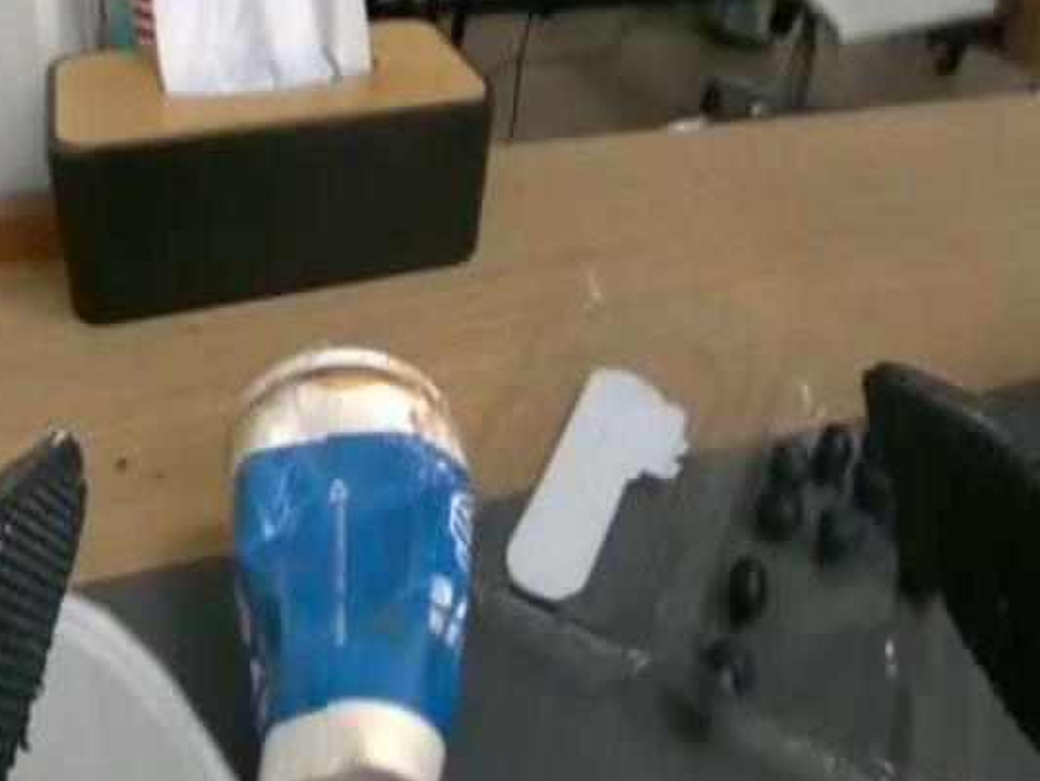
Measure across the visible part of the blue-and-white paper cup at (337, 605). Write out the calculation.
Actual size ≈ 7.3 cm
Opposite edges: (237, 605), (471, 605)
Apparent size = 471 - 237 = 234 px
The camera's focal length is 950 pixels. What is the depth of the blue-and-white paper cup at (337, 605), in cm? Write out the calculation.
Distance = focal length × actual size / apparent size = 950 × 7.3 / 234 = 29.6 cm
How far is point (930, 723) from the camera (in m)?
0.34
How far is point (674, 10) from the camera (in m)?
2.73
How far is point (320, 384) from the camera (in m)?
0.32
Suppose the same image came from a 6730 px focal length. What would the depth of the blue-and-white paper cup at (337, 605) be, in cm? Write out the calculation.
Distance = focal length × actual size / apparent size = 6730 × 7.3 / 234 = 210.0 cm
